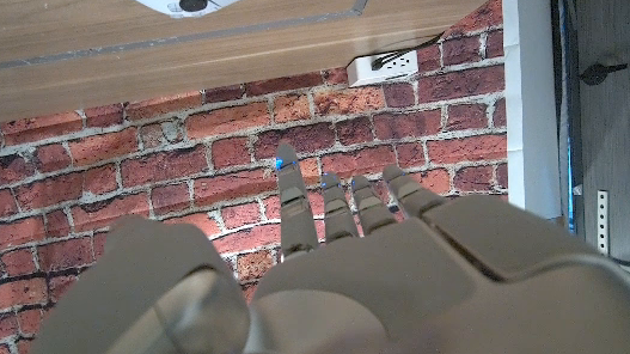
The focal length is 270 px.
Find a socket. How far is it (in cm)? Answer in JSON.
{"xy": [398, 68], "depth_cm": 57.2}
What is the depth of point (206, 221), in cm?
57.4
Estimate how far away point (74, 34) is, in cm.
29.1
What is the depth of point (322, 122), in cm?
60.7
